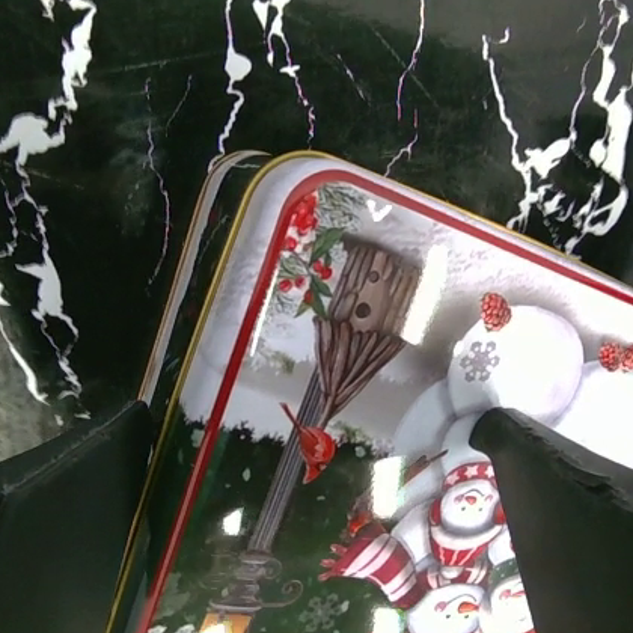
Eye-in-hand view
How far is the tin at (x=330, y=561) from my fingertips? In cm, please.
3 cm
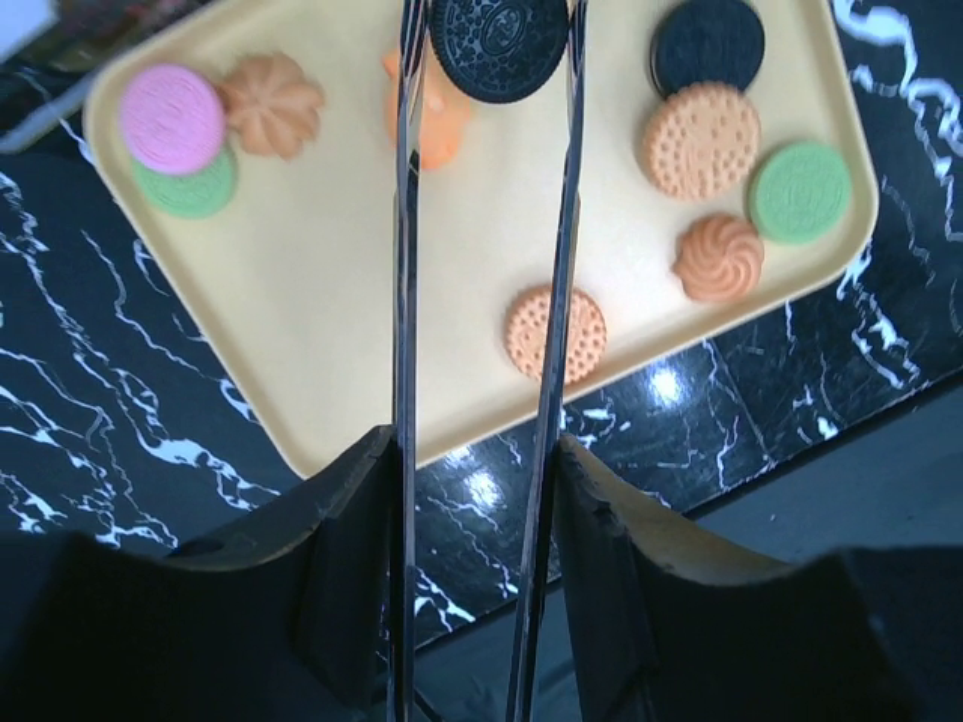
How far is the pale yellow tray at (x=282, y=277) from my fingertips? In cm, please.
17 cm
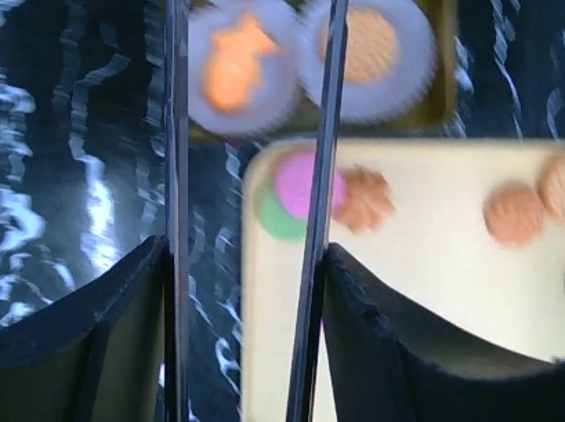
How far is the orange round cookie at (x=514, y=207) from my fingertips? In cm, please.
28 cm
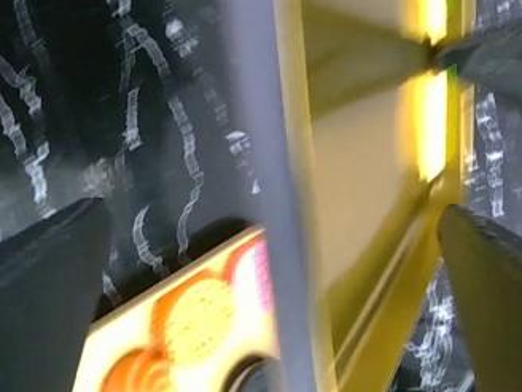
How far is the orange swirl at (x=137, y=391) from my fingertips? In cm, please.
18 cm
